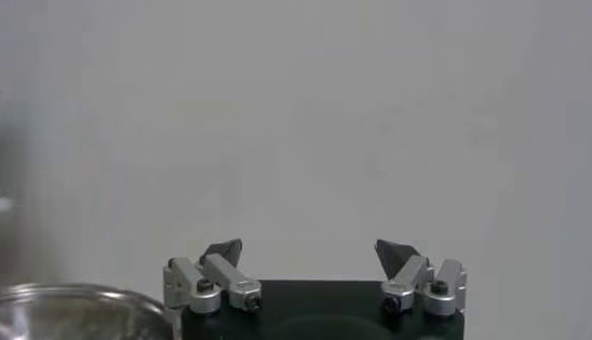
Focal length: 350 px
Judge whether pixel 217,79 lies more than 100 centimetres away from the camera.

Nope.

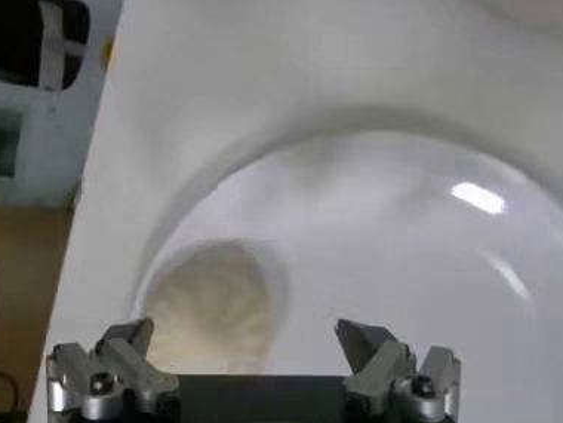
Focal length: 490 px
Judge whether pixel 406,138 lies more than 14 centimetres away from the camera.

Yep.

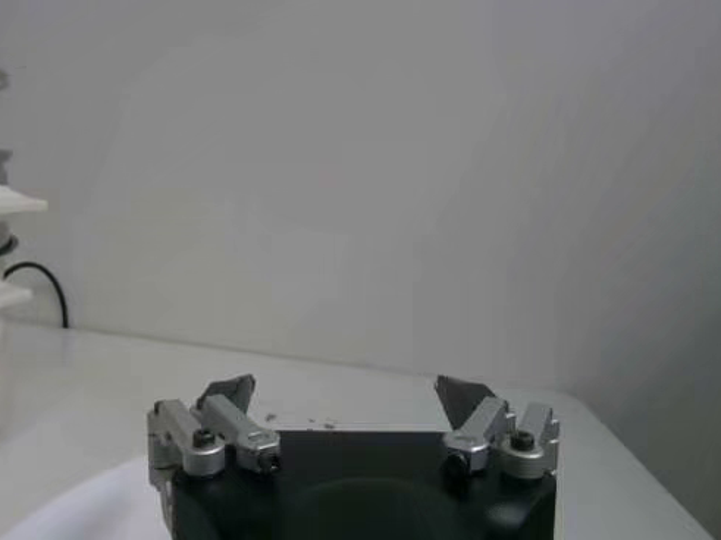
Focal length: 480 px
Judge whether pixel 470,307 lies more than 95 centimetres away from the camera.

Nope.

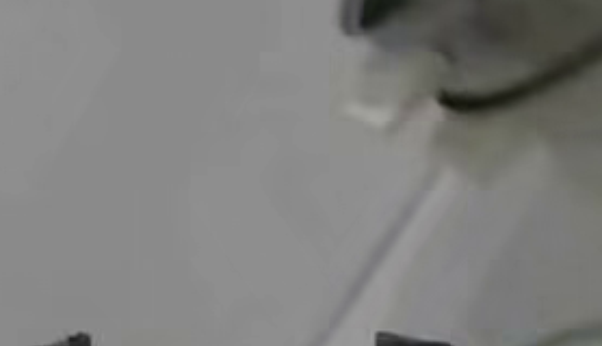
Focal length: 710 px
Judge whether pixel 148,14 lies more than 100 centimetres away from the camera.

Nope.

